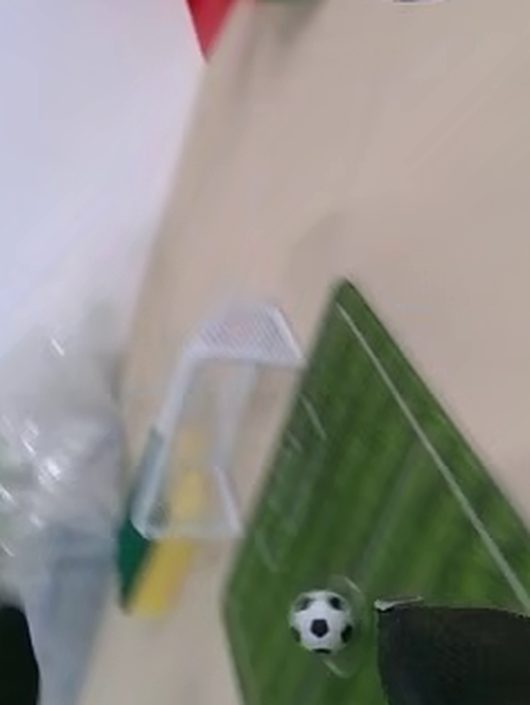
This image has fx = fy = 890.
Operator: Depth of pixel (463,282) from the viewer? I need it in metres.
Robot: 0.304 meters
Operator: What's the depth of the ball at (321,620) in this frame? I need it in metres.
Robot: 0.337 meters
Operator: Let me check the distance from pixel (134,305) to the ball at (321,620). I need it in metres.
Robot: 0.570 meters
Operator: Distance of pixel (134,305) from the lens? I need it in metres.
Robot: 0.869 meters
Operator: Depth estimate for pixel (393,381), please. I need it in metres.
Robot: 0.340 meters
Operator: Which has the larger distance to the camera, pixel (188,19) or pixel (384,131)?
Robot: pixel (188,19)
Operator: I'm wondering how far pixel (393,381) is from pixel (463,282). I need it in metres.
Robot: 0.054 meters
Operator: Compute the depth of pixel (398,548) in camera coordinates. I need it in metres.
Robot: 0.312 meters
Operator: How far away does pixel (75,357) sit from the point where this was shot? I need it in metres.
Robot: 0.842 meters
